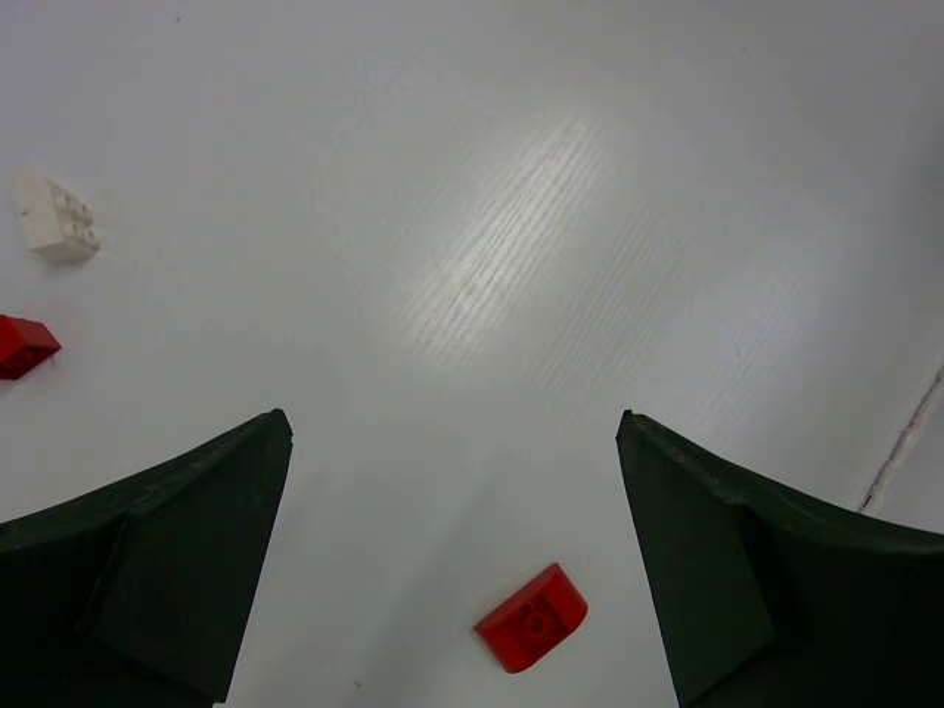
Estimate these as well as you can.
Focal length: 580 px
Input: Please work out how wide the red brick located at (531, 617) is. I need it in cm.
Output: It's about 3.7 cm across.
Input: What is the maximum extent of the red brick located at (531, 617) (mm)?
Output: Roughly 61 mm at its longest.
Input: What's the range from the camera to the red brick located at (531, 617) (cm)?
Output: Estimated at 32.7 cm.
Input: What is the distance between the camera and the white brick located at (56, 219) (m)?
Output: 0.308 m or so.
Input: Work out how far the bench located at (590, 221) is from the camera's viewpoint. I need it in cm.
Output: Approximately 36.9 cm.
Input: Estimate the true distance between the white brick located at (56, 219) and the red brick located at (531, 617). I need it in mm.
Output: About 341 mm, straight-line.
